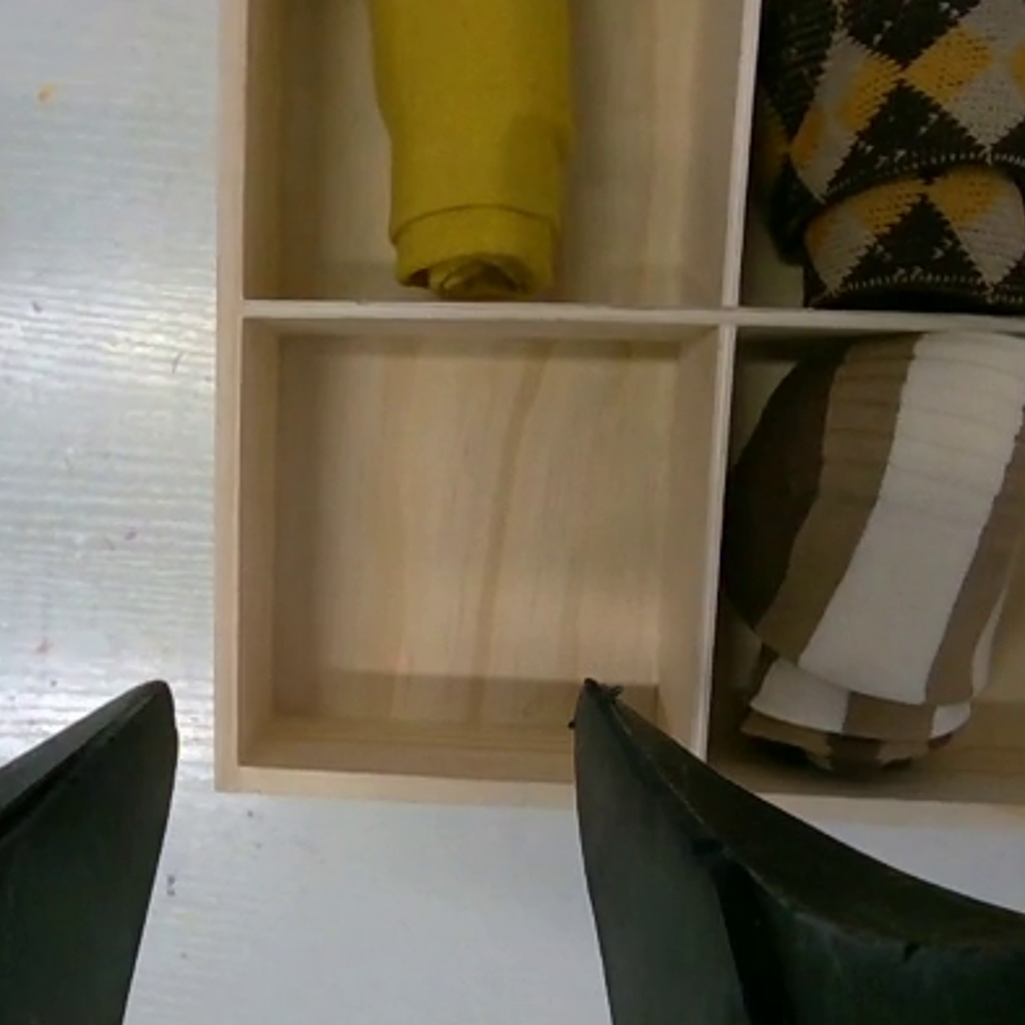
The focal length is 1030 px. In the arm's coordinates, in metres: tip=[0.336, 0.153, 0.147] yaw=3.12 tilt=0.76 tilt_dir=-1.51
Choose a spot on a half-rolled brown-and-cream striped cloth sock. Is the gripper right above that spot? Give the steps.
Half-rolled brown-and-cream striped cloth sock: at (893, 462)
Going straight down, the gripper lands at: (432, 598)
Error right in the image ≈ 0.103 m
Error up in the image ≈ 0.036 m
Image right, in the arm's axes = (cos(yaw), sin(yaw)) = (cos(3.12), sin(3.12)) = (-1.000, 0.022)
Image up, in the arm's axes = (-sin(yaw), cos(yaw)) = (-0.022, -1.000)
Move = error right × image right + error up × image up = 0.103 × (-1.000, 0.022) + 0.036 × (-0.022, -1.000) = (-0.104, -0.034) m
Target = tip + move = (0.336, 0.153) + (-0.104, -0.034) = (0.232, 0.119) m
Length of the move = √((-0.104)² + (-0.034)²) = 0.109 m
Lined up (within 0.02 m)? 0.109 ≥ 0.02, so no
